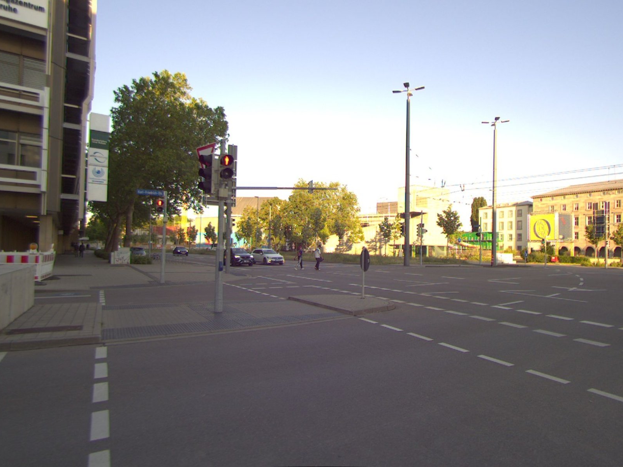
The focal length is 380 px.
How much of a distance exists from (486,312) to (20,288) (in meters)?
9.20

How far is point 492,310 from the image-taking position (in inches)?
332

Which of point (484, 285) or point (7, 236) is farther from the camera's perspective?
point (7, 236)

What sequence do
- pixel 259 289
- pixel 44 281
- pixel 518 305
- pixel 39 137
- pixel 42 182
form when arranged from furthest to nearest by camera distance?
pixel 39 137
pixel 42 182
pixel 44 281
pixel 259 289
pixel 518 305

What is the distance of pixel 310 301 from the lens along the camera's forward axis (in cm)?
936

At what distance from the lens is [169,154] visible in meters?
28.6

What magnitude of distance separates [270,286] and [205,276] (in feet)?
17.9

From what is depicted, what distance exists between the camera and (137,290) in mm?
12032

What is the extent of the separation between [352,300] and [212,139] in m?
4.71

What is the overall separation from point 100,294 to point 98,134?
16038 mm

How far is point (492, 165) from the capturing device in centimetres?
3903

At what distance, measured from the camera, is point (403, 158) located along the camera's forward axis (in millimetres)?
31890

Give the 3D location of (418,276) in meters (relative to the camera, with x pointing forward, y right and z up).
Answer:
(17.79, 5.01, -1.95)

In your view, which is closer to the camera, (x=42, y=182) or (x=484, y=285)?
(x=484, y=285)

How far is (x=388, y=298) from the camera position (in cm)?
937

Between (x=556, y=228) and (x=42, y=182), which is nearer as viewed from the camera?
(x=42, y=182)

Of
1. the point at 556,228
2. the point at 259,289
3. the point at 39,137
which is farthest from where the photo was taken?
the point at 556,228

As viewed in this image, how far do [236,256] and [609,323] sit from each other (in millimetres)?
29048

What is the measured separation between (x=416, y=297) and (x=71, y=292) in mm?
9997

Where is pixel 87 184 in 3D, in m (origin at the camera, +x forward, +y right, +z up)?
(23.35, -13.40, 2.82)

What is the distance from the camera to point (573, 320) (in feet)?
24.2

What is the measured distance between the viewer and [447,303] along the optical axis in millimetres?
9436

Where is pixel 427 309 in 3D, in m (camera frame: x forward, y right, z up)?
(8.36, 2.55, -1.61)
